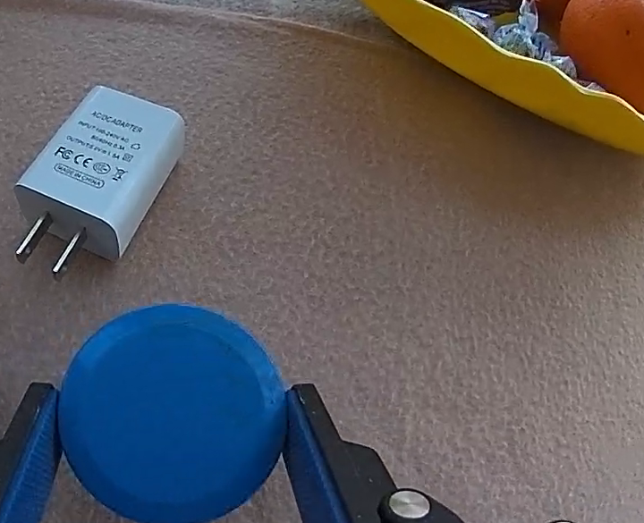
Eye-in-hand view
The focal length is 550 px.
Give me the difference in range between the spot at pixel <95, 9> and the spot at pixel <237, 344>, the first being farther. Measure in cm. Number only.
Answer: 9.7
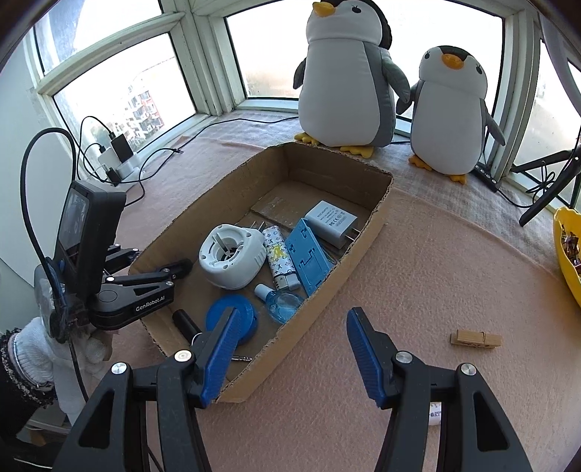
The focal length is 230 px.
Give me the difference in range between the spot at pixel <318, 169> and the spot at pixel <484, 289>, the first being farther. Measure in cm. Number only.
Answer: 10.7
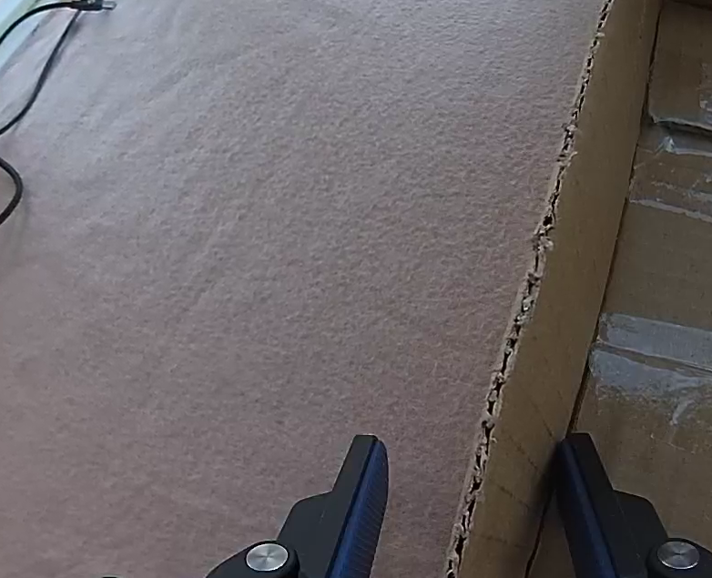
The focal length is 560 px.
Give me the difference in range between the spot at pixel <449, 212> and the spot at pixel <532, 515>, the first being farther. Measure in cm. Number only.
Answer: 6.5
